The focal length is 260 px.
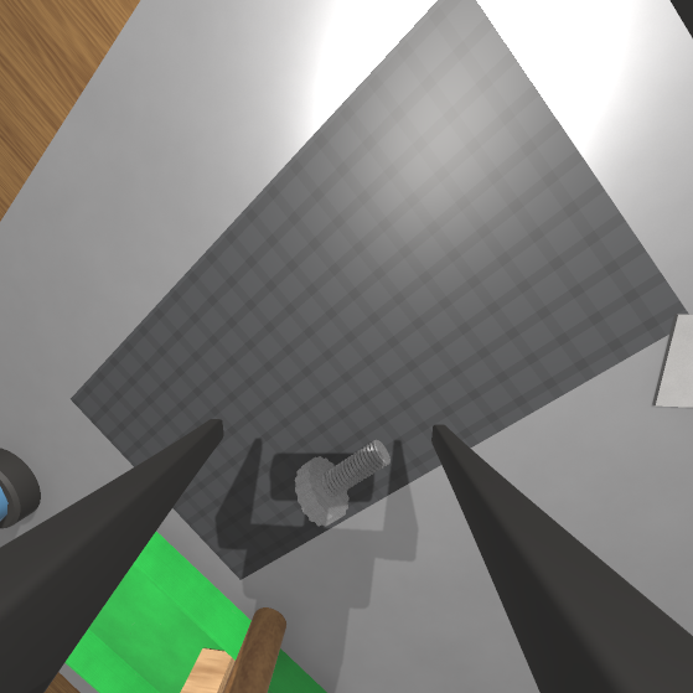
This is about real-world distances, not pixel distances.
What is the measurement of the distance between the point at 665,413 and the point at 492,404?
0.11 m

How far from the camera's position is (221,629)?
0.27 m

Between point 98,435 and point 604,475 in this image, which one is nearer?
point 604,475

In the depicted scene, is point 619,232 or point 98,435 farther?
point 98,435

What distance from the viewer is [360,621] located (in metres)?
0.27

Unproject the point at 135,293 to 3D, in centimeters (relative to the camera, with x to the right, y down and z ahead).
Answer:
(-18.1, -4.6, 22.5)

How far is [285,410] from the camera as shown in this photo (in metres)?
0.23

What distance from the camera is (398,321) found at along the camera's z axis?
0.20 meters

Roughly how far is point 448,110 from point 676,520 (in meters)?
0.34

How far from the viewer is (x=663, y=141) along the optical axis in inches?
6.15

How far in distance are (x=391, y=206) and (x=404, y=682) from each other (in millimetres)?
463

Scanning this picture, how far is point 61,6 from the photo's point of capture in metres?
0.80

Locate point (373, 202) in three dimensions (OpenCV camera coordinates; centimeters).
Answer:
(1.8, -10.1, 18.4)

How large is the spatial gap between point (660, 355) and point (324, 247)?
24.3 centimetres

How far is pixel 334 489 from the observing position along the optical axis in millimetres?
200

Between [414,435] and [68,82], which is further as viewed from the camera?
[68,82]

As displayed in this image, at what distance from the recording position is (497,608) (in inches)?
9.58

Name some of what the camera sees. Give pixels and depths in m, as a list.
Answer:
- block (208, 673): 0.286 m
- tray (164, 637): 0.315 m
- bolt (327, 485): 0.202 m
- cylinder (257, 653): 0.249 m
